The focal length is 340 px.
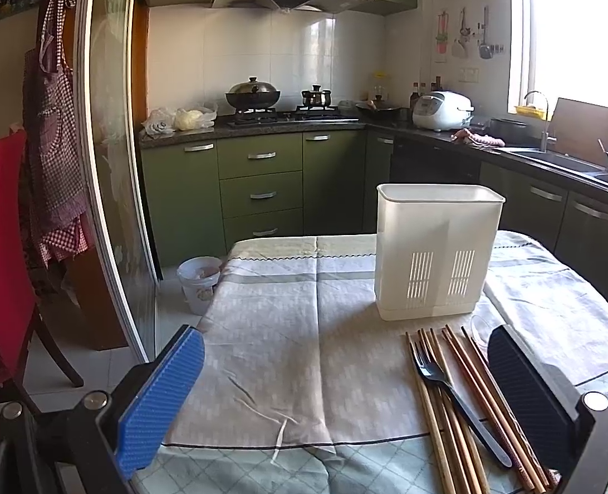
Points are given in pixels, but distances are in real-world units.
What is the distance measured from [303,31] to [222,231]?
1.464 meters

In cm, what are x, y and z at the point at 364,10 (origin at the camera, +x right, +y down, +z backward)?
(39.3, -172.0, -204.3)

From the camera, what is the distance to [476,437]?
0.241m

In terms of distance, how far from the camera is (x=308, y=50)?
6.903 ft

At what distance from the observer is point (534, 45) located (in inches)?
51.66

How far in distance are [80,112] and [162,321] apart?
1.087 meters

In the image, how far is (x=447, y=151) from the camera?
1319mm

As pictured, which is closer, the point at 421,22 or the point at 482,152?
the point at 482,152

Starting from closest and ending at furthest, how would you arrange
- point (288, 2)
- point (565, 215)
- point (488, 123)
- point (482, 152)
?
1. point (565, 215)
2. point (482, 152)
3. point (488, 123)
4. point (288, 2)

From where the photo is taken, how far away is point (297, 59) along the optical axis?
2.101 m

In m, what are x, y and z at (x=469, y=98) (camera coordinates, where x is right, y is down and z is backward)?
(0.968, -0.885, -1.731)

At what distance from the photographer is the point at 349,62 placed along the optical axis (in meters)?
2.228

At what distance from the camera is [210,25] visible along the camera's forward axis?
5.983 ft

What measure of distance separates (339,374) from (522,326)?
0.804 ft

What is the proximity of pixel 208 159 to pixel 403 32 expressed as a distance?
1651mm

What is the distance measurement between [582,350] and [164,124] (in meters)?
1.967

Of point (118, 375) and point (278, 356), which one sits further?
point (118, 375)

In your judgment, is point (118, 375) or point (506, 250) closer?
point (506, 250)

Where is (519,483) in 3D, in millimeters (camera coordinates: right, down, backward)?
(166, 198, -188)

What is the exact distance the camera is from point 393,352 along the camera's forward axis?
1.171 ft

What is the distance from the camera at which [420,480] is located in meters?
0.214

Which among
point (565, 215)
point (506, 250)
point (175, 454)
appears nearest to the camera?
point (175, 454)

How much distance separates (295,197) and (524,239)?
1.459m
